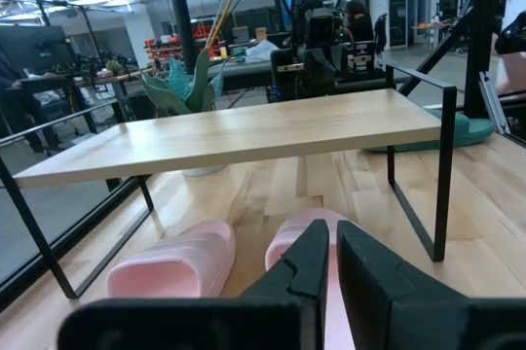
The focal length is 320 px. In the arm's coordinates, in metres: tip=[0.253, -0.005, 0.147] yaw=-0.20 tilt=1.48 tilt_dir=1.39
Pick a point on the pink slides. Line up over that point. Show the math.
Pink slides: at (173, 267)
Where the gripper would land: below the picture
Gap right in the picture: about -0.180 m
Gap up in the picture: about 0.188 m
Picture right, in the arm's axes = (cos(yaw), sin(yaw)) = (cos(-0.20), sin(-0.20)) = (0.980, -0.199)
Picture up, in the arm's axes = (-sin(yaw), cos(yaw)) = (0.199, 0.980)
Move = gap right * picture right + gap up * picture up = -0.180 * (0.980, -0.199) + 0.188 * (0.199, 0.980) = (-0.139, 0.220) m
Target = tip + move = (0.253, -0.005) + (-0.139, 0.220) = (0.114, 0.215) m
Length of the move = sqrt((-0.139)^2 + 0.220^2) = 0.260 m
Lined up already (within 0.02 m)? 0.260 >= 0.02, so no
